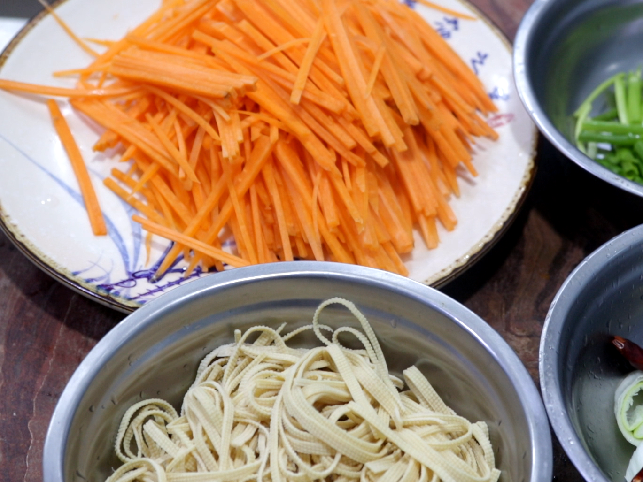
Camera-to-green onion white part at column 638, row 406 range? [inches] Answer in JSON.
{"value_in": 18.9}
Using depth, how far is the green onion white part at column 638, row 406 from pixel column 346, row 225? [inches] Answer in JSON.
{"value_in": 6.1}
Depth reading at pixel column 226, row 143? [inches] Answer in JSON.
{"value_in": 19.3}
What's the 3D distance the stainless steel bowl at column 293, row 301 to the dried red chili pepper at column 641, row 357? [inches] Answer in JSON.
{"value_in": 5.9}
